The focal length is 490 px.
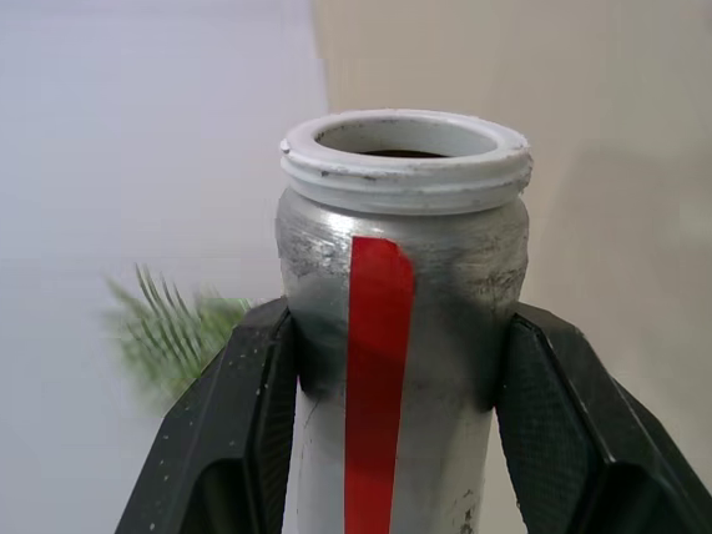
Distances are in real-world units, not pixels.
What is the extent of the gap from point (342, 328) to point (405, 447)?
0.03 meters

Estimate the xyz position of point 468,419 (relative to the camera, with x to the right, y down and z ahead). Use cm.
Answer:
(1.9, 2.7, 8.4)

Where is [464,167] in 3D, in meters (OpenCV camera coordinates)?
(0.015, -0.014, 0.068)

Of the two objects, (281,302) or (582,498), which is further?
(281,302)

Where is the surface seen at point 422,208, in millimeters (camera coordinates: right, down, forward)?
(9, -8, 70)

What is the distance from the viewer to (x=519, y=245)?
7.9cm

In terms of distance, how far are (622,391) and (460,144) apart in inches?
1.88

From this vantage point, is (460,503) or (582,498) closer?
(582,498)

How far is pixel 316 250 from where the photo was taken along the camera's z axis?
72 millimetres

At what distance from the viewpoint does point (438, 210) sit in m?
0.07

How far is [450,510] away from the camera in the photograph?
0.09 metres

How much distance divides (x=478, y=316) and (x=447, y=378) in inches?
0.45

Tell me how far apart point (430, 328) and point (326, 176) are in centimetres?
2.7

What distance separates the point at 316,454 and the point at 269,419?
0.092 ft

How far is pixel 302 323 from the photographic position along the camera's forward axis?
8.0cm

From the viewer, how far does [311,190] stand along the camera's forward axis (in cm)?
7.0

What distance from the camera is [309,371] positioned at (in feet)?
0.27

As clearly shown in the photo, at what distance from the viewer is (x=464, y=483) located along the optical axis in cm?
9.3

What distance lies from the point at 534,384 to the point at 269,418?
0.04 m

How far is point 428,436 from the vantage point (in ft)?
0.27
